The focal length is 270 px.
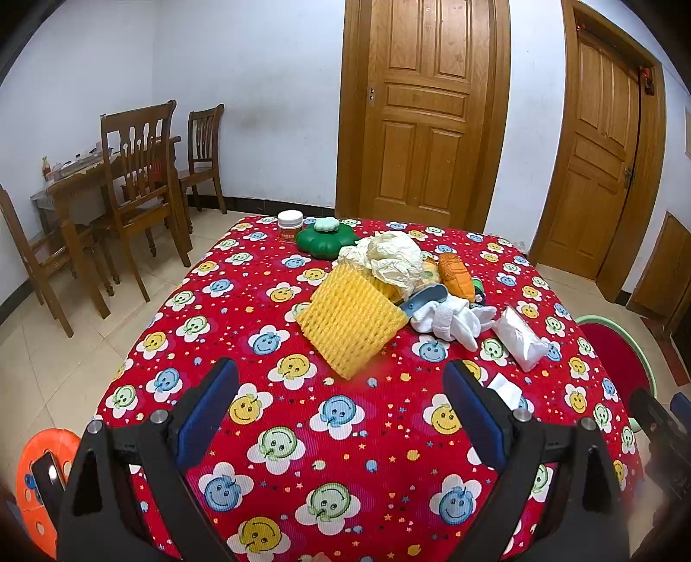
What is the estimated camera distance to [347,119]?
1.38 m

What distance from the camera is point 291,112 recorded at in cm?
145.2

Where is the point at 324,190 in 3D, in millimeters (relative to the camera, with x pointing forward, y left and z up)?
(1713, 120, 641)

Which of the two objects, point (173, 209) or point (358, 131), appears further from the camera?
point (358, 131)

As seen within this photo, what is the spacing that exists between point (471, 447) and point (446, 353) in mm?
98

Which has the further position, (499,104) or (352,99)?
(352,99)

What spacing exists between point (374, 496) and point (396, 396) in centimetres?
8.6

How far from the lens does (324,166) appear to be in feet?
5.29

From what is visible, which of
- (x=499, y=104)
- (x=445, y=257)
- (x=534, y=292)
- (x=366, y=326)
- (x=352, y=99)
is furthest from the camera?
(x=352, y=99)

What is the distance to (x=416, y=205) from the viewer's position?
5.729ft

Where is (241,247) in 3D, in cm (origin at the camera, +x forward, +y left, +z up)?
(40.1, 16.3, 6.1)

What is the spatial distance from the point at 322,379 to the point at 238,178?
2054 millimetres

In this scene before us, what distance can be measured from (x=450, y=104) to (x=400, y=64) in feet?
1.37

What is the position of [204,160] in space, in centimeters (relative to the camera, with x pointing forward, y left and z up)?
(175.7, 110.9, 101.0)

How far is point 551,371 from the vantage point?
0.21m

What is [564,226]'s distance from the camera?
1.38m

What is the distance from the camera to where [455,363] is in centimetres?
9.9

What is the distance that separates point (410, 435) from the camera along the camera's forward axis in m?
0.17

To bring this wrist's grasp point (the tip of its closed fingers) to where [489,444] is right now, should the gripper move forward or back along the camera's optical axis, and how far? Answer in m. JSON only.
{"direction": "back", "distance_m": 0.069}

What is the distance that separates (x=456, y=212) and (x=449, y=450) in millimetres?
1764

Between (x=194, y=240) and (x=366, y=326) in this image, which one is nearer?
(x=366, y=326)

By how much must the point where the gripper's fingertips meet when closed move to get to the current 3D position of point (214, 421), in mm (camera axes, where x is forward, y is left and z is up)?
(-52, 46, -14)

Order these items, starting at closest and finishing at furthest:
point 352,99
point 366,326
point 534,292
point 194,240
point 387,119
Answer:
1. point 366,326
2. point 534,292
3. point 352,99
4. point 387,119
5. point 194,240

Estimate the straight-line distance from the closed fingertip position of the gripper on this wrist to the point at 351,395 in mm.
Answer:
90

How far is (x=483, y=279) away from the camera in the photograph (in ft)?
1.15

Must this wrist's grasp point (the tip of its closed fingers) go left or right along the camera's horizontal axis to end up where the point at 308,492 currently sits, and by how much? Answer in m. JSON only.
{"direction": "left", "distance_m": 0.022}

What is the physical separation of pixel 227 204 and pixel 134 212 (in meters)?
1.14
